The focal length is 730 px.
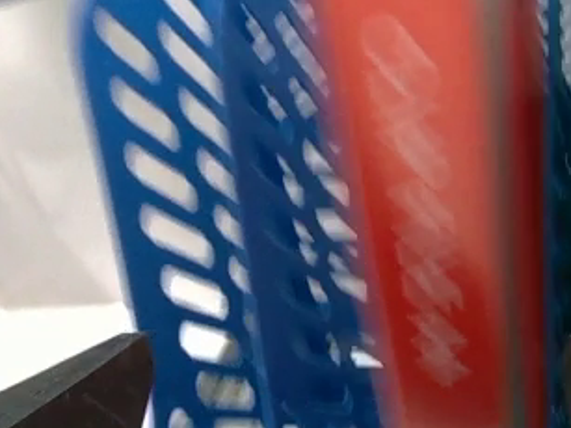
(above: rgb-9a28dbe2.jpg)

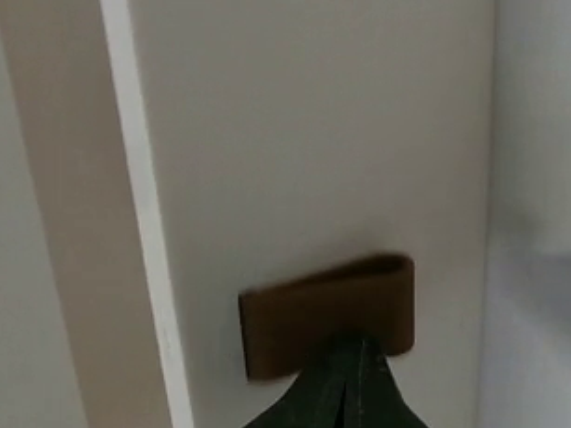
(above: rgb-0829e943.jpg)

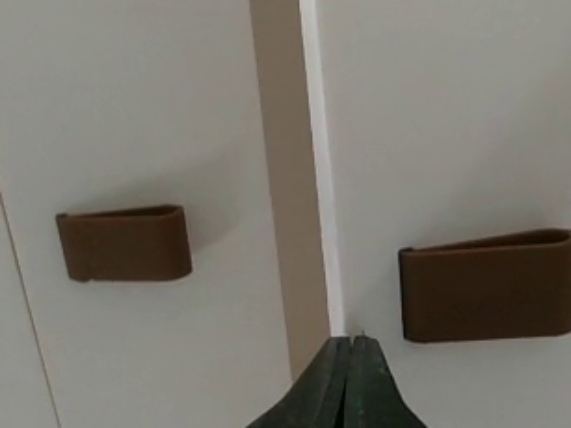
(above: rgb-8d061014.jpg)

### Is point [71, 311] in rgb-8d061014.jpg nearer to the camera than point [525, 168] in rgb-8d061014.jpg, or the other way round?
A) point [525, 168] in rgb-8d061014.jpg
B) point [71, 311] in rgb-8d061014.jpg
A

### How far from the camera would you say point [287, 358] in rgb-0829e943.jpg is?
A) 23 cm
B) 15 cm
B

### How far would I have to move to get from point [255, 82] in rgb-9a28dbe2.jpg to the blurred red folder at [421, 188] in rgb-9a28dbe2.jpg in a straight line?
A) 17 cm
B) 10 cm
A

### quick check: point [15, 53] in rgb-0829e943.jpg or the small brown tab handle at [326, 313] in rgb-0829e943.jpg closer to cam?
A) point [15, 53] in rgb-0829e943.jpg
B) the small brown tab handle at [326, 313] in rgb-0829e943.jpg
B

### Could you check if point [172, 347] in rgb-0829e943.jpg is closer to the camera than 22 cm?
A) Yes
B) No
A

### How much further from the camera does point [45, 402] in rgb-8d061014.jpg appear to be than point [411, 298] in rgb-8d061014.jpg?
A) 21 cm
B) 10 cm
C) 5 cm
B

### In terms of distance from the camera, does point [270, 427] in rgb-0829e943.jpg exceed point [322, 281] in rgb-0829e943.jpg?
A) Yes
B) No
B

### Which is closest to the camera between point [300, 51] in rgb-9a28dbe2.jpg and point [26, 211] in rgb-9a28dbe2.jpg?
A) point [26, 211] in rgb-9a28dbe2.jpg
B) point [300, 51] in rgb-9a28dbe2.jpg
B

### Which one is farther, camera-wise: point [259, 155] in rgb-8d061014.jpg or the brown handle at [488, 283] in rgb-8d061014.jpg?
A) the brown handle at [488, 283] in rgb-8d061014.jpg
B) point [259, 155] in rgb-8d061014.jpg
B

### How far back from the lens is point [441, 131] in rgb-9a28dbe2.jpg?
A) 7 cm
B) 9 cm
B

